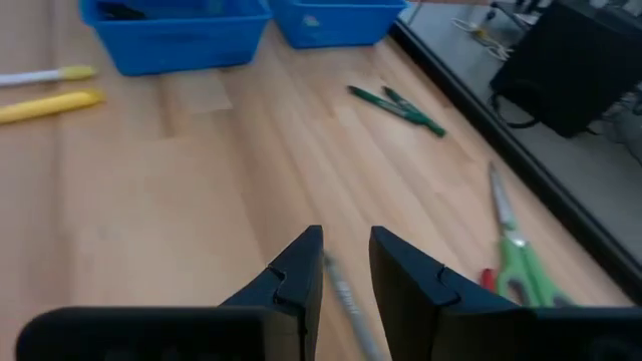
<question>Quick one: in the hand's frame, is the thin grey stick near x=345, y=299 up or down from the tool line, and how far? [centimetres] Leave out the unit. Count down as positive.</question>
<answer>9.0</answer>
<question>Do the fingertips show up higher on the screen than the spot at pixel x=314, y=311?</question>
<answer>yes</answer>
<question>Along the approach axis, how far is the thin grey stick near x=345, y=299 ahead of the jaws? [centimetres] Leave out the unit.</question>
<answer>7.7</answer>
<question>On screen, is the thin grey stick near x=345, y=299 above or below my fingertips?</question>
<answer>below</answer>
